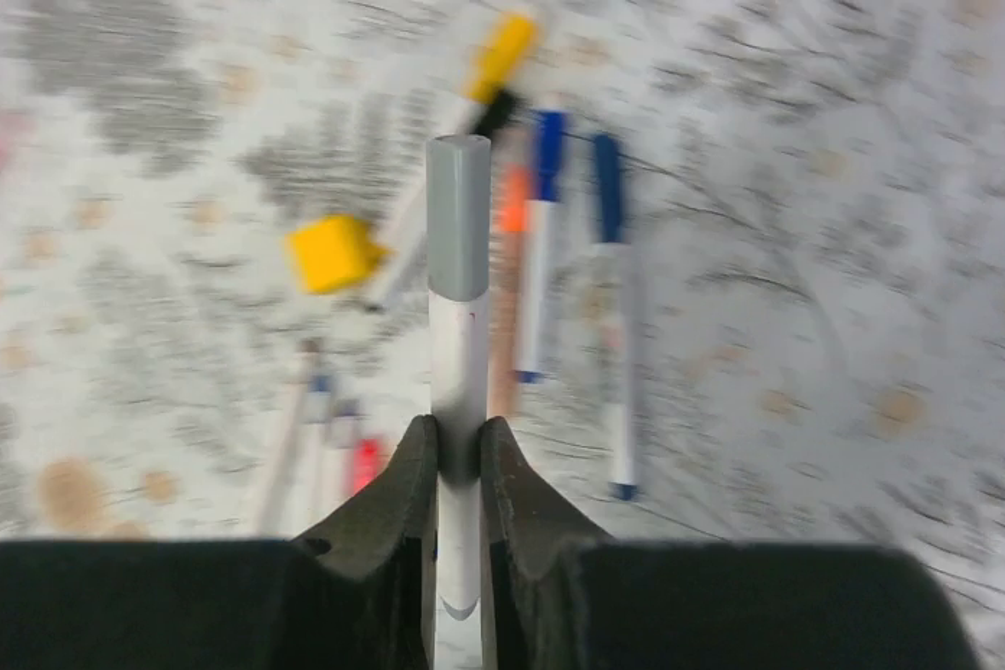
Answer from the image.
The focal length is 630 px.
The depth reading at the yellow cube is 24.4 centimetres.
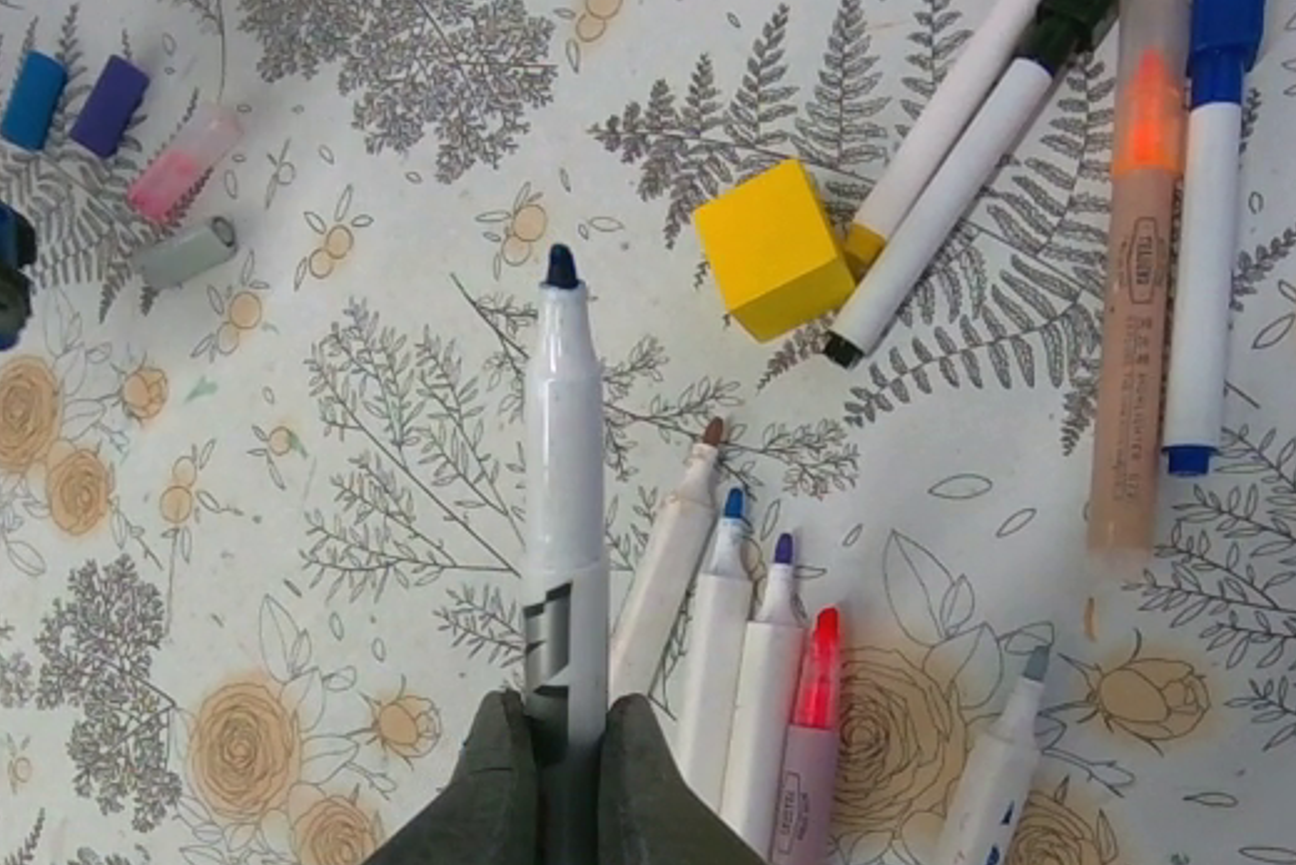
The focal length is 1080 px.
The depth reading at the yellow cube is 22.5 centimetres.
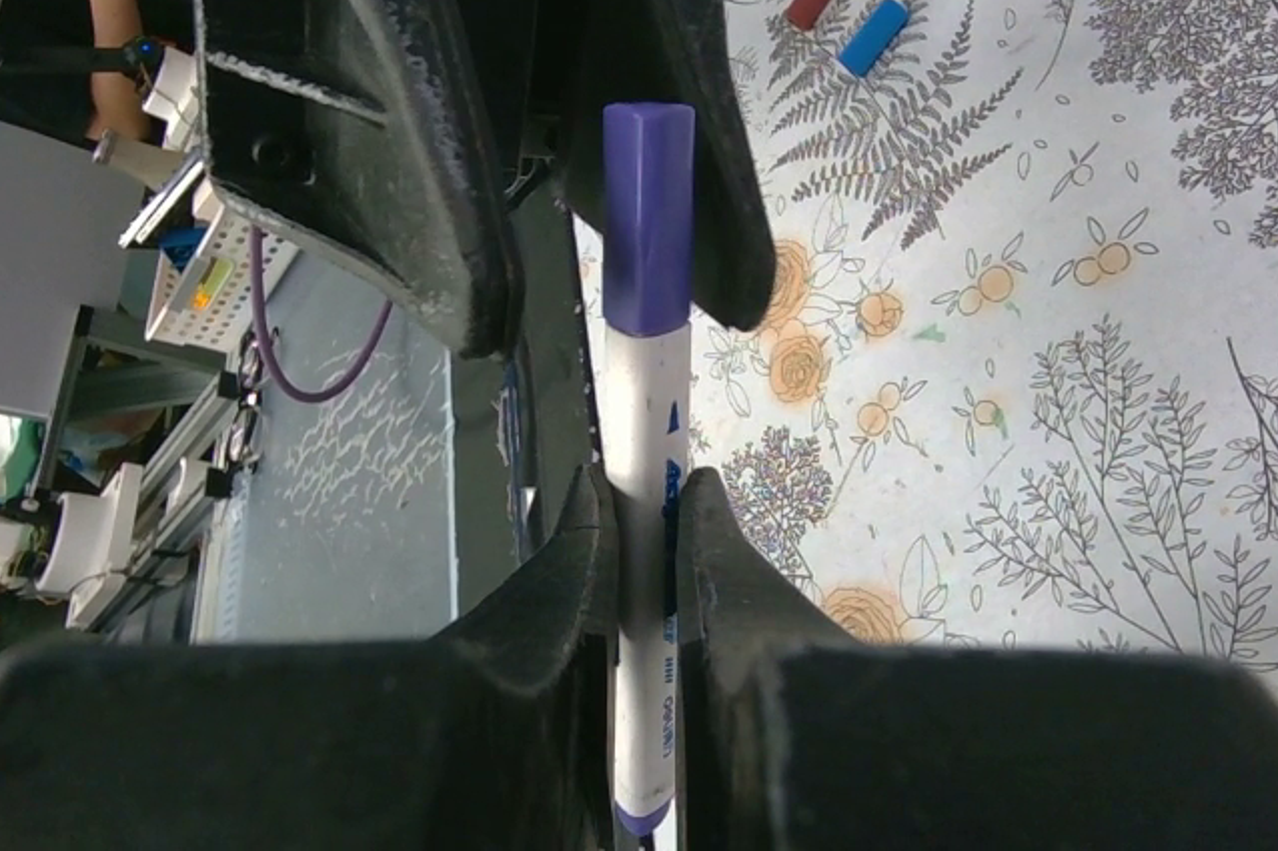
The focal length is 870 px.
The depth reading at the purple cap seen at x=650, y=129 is 11.1 centimetres.
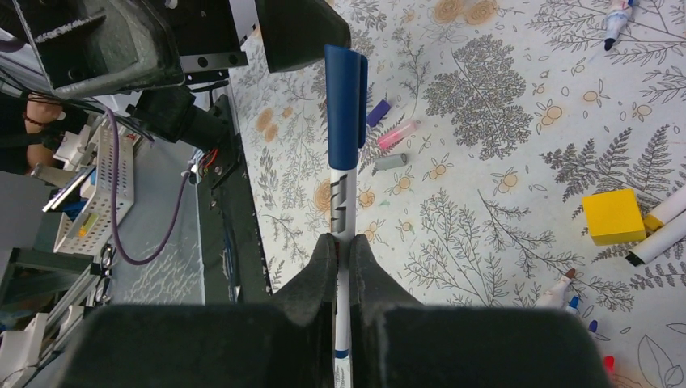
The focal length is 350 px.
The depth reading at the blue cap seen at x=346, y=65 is 11.1 centimetres.
